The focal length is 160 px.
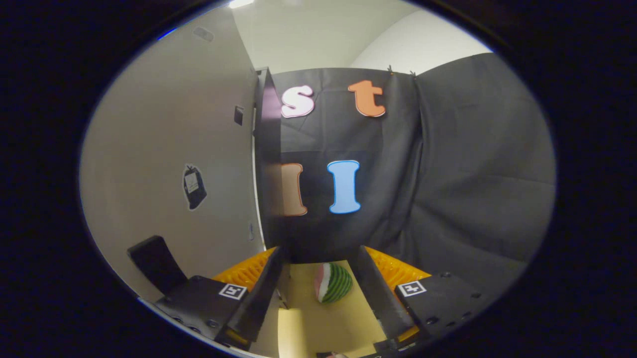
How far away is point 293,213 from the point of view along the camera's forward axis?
86.5cm

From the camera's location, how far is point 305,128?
792 millimetres

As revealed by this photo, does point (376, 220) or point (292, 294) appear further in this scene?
point (376, 220)

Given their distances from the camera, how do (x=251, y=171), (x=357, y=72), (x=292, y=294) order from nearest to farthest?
(x=251, y=171) → (x=292, y=294) → (x=357, y=72)

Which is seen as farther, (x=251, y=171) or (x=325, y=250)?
(x=325, y=250)

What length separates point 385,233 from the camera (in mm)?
881

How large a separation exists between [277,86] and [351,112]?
0.465 m

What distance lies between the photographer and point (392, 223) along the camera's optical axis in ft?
2.852

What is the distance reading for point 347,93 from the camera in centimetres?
74.2

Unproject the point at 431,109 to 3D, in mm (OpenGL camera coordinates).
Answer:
(580, 470, -637)

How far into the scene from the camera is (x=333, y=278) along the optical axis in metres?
0.594

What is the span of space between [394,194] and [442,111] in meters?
0.580

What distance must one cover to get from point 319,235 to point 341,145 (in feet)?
1.895

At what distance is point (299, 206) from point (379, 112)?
722 millimetres

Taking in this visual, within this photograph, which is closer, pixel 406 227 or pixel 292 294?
pixel 292 294

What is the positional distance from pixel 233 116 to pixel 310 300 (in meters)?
0.767

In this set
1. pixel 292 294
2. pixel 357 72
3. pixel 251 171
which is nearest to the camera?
pixel 251 171

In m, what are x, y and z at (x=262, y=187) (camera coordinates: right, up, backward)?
(-0.140, -0.004, -0.354)

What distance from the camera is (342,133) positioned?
0.784 meters

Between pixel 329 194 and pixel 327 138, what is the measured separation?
326mm

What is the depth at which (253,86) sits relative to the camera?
290 millimetres

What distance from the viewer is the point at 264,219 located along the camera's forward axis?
36.2 centimetres

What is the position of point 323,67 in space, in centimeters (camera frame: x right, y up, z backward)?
(0.1, 79.6, -71.9)
